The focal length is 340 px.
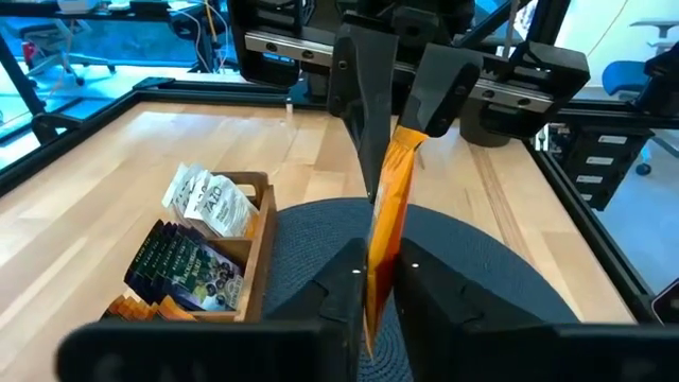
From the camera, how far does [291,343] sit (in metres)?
0.035

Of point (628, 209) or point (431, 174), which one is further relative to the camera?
point (628, 209)

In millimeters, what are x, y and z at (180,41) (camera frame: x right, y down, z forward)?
(-1444, -1363, 3046)

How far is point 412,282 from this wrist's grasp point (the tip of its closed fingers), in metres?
0.027

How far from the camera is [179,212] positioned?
287 mm

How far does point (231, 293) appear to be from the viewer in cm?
28.0

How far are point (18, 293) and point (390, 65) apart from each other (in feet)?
1.287

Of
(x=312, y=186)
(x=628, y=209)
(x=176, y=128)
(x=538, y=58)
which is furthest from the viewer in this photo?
(x=628, y=209)

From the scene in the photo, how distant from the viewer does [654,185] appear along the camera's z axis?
71.67 inches

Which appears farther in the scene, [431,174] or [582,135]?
[582,135]

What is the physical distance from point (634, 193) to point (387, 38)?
2184mm

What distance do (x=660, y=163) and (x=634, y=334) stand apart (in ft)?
8.847

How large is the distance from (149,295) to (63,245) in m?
0.216

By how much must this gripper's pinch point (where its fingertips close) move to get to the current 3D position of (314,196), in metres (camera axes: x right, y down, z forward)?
(-0.046, -0.016, 0.336)

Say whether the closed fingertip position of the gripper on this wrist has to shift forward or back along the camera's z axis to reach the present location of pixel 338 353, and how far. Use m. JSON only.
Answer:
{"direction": "back", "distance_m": 0.068}

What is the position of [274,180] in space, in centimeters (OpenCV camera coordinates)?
(-9.3, -1.8, 46.9)

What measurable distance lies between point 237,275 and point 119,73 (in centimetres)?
375.6

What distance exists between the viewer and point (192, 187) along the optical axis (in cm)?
31.1

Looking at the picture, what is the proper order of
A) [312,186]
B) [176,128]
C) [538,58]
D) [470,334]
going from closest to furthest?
[470,334] → [538,58] → [312,186] → [176,128]

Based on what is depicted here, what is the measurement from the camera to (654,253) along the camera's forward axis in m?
1.425

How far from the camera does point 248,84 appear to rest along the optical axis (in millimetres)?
711

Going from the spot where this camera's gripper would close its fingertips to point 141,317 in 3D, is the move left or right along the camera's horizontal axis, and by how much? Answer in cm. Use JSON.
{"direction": "left", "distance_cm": 14.2}

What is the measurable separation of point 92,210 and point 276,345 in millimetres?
482

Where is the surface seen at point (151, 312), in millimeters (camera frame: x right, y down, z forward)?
(-124, 77, 221)

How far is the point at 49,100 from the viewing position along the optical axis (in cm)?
275.7

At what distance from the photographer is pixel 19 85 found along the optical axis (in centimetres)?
240.3

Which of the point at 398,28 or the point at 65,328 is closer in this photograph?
the point at 398,28
